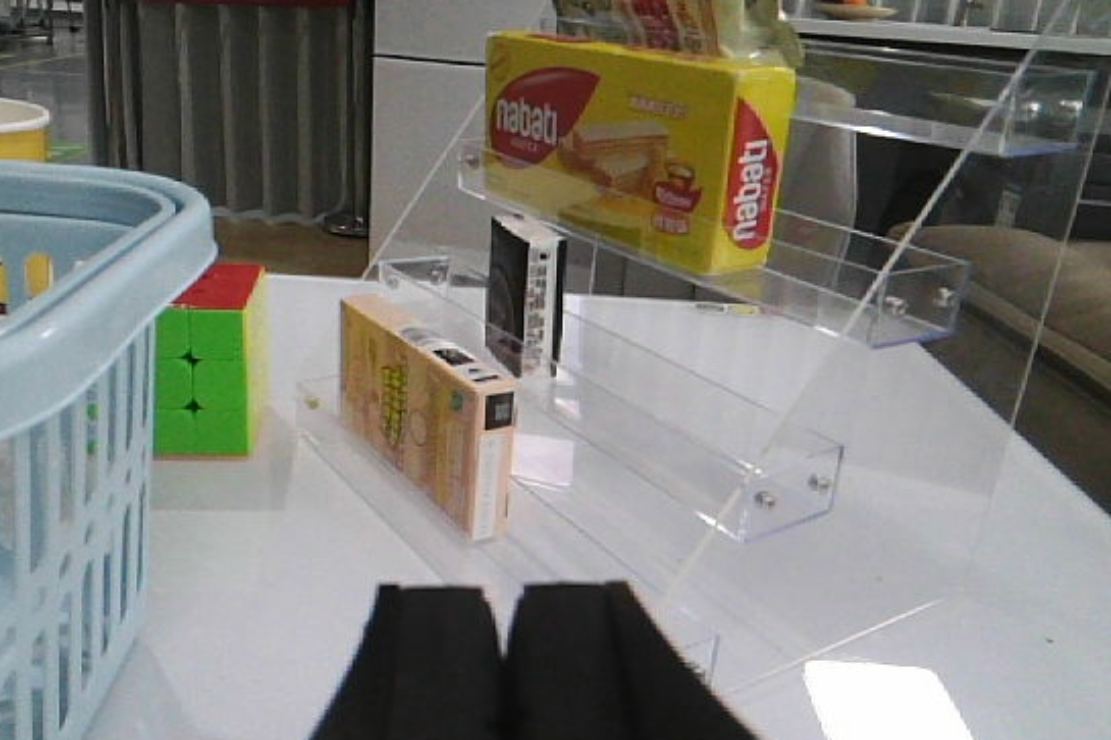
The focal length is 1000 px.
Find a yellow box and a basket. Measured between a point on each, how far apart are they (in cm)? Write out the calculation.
Yellow box: at (647, 147), depth: about 47.7 cm
Basket: at (31, 416), depth: about 22.4 cm
Offset across the image: about 21.4 cm
Depth offset = 47.7 - 22.4 = 25.3 cm
Distance = sqrt(offset across the image^2 + depth offset^2) = sqrt(21.4^2 + 25.3^2) = 33.1 cm
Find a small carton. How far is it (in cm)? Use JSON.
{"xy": [431, 406], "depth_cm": 51.2}
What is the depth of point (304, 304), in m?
0.84
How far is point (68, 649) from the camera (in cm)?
33.0
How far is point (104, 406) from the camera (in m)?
0.32
